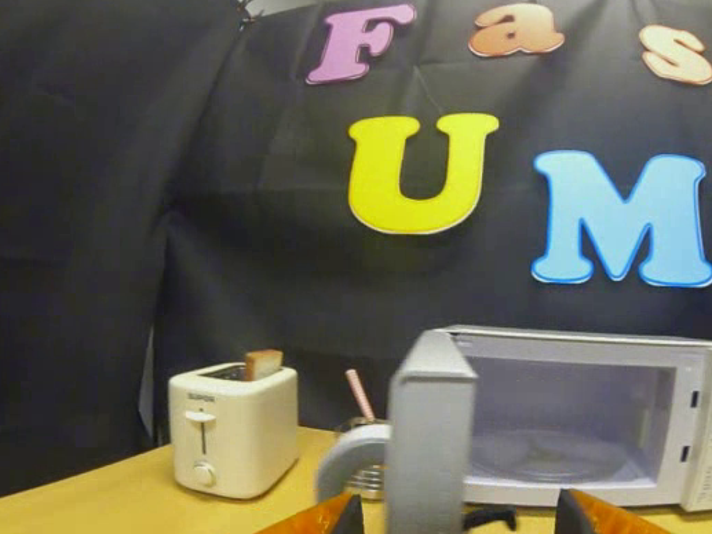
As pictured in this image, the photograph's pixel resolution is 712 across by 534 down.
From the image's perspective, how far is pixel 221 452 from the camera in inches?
18.63

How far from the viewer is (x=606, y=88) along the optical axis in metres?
0.792

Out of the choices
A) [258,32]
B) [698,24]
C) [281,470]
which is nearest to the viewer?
[281,470]

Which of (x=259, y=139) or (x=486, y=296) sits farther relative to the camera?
(x=259, y=139)

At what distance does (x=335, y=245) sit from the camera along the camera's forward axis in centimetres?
89.8

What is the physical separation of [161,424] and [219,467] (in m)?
0.608

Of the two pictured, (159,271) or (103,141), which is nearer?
(103,141)

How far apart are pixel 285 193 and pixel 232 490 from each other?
68.9cm

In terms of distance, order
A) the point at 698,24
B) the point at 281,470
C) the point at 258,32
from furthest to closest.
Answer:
the point at 258,32
the point at 698,24
the point at 281,470

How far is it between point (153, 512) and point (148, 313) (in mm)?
651

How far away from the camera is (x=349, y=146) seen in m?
0.948

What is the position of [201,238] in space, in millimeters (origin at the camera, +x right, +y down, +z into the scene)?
(-362, -82, 1013)

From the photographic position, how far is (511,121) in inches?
33.22

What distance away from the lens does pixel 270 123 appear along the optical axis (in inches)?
41.05

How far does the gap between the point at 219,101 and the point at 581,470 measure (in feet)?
4.074

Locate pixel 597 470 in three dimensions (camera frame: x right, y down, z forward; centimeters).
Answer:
(29.5, 29.4, 45.4)

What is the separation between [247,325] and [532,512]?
70.0 centimetres

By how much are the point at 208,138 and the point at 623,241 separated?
99.3 cm

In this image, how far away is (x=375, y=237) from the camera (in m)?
0.872

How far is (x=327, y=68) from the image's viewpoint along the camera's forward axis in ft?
3.478

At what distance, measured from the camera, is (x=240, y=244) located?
976 mm

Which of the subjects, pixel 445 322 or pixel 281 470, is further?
pixel 445 322

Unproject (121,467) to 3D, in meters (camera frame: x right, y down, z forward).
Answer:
(-0.362, 0.306, 0.532)
